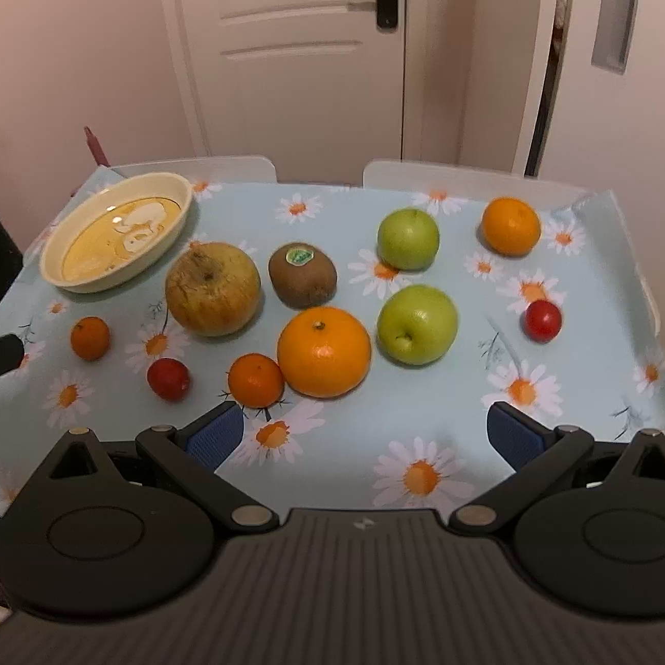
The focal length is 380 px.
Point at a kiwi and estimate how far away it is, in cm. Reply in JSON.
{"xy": [301, 273], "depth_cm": 28.4}
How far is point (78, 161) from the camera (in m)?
0.77
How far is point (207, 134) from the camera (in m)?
1.29
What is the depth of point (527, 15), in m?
0.32
